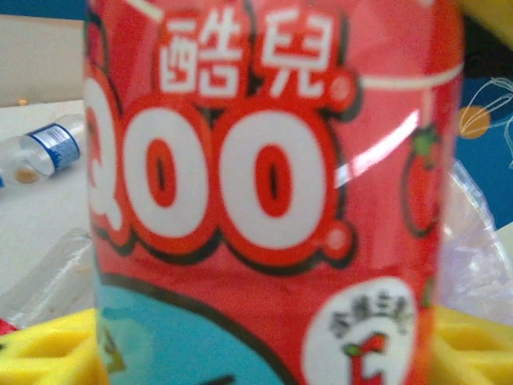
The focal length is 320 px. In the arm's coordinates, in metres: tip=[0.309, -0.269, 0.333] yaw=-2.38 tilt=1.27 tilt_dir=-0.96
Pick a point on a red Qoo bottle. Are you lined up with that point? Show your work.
Red Qoo bottle: pixel (264, 200)
Spot straight below the gripper: (262, 309)
Gap right in the picture ≈ -0.023 m
Gap up in the picture ≈ -0.006 m (as if seen from straight overhead; perspective puts the point's pixel above the landing spot)
Picture right, in the arm's axes = (cos(yaw), sin(yaw)) = (cos(-2.38), sin(-2.38)) = (-0.724, -0.690)
Picture up, in the arm's axes = (-sin(yaw), cos(yaw)) = (0.690, -0.724)
Move = gap right * picture right + gap up * picture up = -0.023 * (-0.724, -0.690) + (-0.006) * (0.690, -0.724) = (0.013, 0.020) m
Goal = tip + move = (0.309, -0.269) + (0.013, 0.020) = (0.322, -0.249) m
Length of the move = sqrt(0.013^2 + 0.020^2) = 0.024 m
Lined up (within 0.02 m)? 0.024 >= 0.02, so no
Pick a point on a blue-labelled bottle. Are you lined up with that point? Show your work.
Blue-labelled bottle: pixel (50, 148)
Spot straight below the gripper: (262, 309)
Gap right in the picture ≈ -0.175 m
Gap up in the picture ≈ 0.275 m
Picture right, in the arm's axes = (cos(yaw), sin(yaw)) = (cos(-2.38), sin(-2.38)) = (-0.724, -0.690)
Picture up, in the arm's axes = (-sin(yaw), cos(yaw)) = (0.690, -0.724)
Move = gap right * picture right + gap up * picture up = -0.175 * (-0.724, -0.690) + 0.275 * (0.690, -0.724) = (0.316, -0.078) m
Goal = tip + move = (0.309, -0.269) + (0.316, -0.078) = (0.625, -0.347) m
Length of the move = sqrt(0.316^2 + (-0.078)^2) = 0.325 m
Lined up (within 0.02 m)? 0.325 >= 0.02, so no
